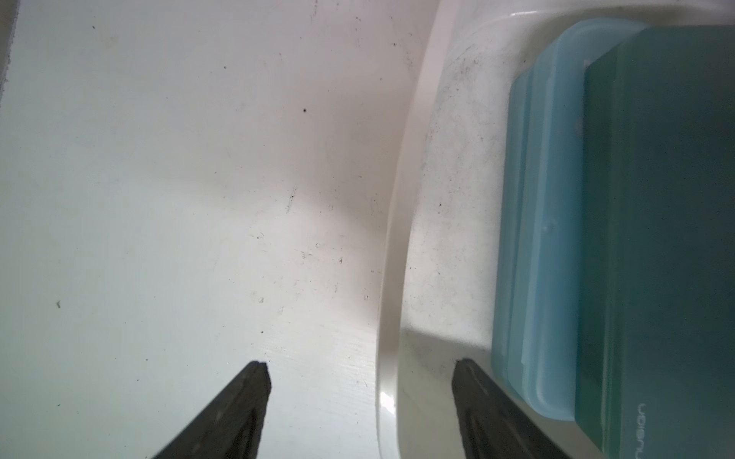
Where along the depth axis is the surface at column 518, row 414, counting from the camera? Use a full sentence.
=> The surface at column 518, row 414 is at a depth of 6.7 cm.
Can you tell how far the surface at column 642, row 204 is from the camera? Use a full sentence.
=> The distance from the camera to the surface at column 642, row 204 is 11.9 cm.
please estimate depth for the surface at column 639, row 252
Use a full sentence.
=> The camera depth at the surface at column 639, row 252 is 12.0 cm.
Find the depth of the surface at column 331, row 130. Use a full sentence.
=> Measured from the camera, the surface at column 331, row 130 is 17.3 cm away.
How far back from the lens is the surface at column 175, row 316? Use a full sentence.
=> From the viewpoint of this photo, the surface at column 175, row 316 is 17.5 cm away.
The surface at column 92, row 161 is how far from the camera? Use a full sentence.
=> The z-distance from the camera to the surface at column 92, row 161 is 16.6 cm.
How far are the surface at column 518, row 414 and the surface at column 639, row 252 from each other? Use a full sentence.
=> Between the surface at column 518, row 414 and the surface at column 639, row 252, the distance is 10.9 cm.
